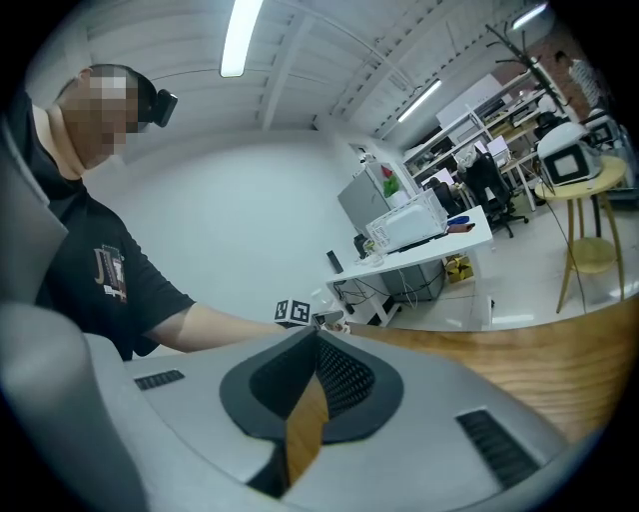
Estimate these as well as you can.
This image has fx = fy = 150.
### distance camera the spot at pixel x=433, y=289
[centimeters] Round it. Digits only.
126

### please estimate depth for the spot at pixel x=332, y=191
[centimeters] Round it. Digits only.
172

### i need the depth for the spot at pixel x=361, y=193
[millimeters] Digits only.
1429

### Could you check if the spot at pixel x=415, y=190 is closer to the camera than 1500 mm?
no

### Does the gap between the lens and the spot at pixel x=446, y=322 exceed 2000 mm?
no

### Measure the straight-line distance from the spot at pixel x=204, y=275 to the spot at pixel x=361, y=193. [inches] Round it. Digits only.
62

